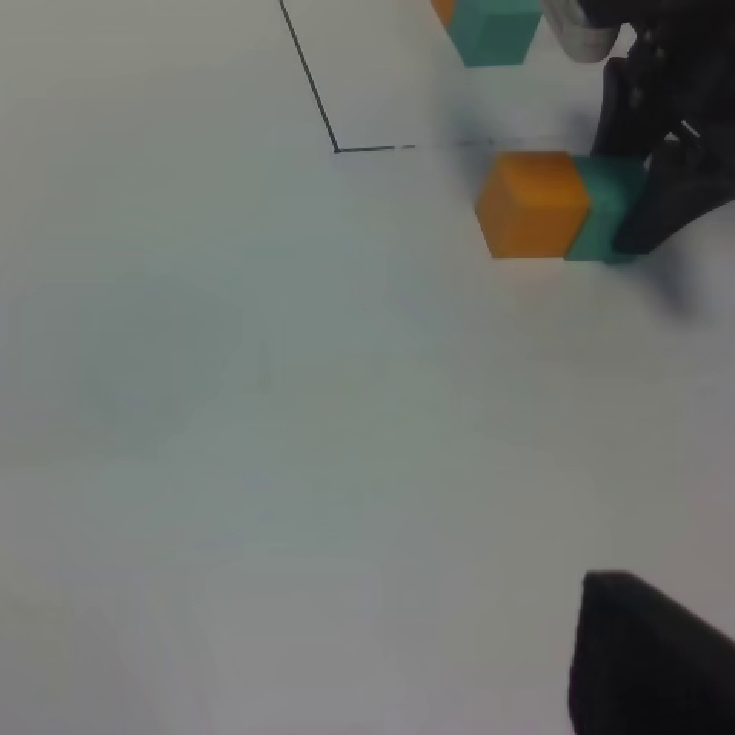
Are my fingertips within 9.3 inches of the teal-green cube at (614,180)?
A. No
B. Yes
A.
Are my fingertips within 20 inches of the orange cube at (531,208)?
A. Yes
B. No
A.
